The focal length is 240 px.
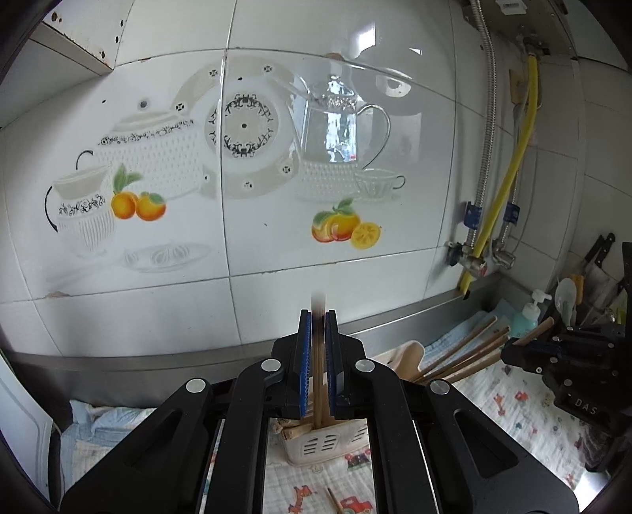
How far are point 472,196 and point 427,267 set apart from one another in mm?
162

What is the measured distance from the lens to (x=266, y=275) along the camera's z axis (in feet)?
0.932

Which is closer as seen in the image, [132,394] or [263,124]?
[263,124]

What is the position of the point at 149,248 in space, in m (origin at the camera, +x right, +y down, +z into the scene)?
(-0.180, -0.008, 0.214)

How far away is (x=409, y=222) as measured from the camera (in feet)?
1.107

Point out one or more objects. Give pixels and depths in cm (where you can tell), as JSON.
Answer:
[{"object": "wooden chopstick", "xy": [318, 380]}, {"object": "cream utensil holder", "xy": [328, 443], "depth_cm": 21.3}]

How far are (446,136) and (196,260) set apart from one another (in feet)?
1.250

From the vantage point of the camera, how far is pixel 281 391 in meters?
0.066

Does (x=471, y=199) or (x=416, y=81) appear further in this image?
(x=471, y=199)

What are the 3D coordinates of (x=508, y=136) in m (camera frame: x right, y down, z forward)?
(0.414, -0.260, 0.361)

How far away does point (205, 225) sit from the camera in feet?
0.760

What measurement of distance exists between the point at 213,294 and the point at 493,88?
0.495m

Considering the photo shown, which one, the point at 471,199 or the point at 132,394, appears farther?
the point at 471,199

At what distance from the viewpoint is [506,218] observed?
0.389m

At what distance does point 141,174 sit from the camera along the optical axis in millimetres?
182

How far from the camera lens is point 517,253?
484 mm

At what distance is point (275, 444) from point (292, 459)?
4.5 cm

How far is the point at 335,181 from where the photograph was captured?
0.879ft
